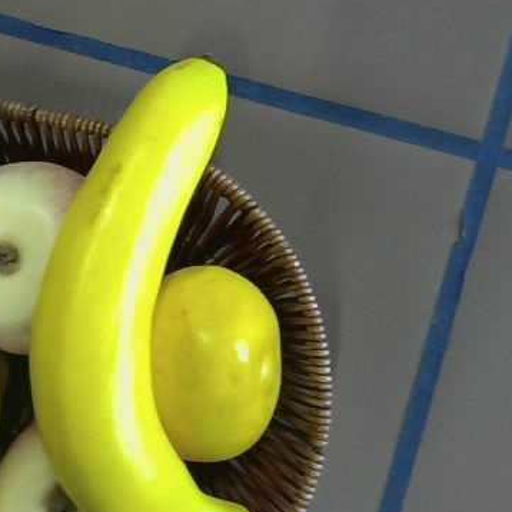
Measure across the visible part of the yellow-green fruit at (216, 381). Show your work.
Real size ≈ 7.6 cm
Opposite edges: (216, 266), (216, 459)
Apparent size = 459 − 266 = 193 px
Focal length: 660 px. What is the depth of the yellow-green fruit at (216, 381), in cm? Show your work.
Distance from the camera = focal length × real size ÷ apparent size = 660 × 7.6 ÷ 193 = 26.0 cm
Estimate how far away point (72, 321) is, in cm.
22.3
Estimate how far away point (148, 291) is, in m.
0.238
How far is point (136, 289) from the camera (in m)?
0.233
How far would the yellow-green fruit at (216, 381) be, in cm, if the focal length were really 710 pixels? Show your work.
Distance from the camera = focal length × real size ÷ apparent size = 710 × 7.6 ÷ 193 = 28.0 cm
